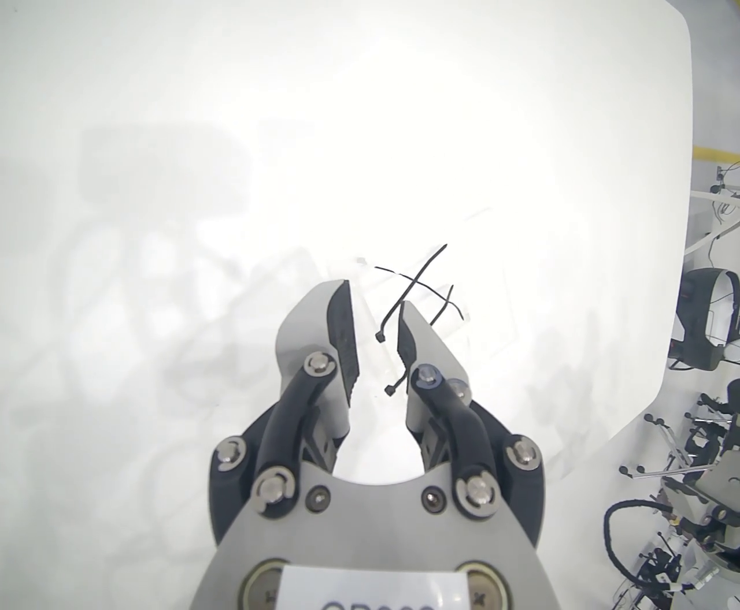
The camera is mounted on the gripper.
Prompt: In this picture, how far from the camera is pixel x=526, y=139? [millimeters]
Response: Roughly 212 mm.

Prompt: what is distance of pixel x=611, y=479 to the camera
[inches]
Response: Approximately 81 in.

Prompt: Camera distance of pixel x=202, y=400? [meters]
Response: 0.15 m.

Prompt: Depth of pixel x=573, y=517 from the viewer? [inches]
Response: 73 in, roughly.

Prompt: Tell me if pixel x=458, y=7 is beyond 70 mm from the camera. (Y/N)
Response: Y

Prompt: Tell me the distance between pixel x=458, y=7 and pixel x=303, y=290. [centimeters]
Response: My estimate is 21 cm.

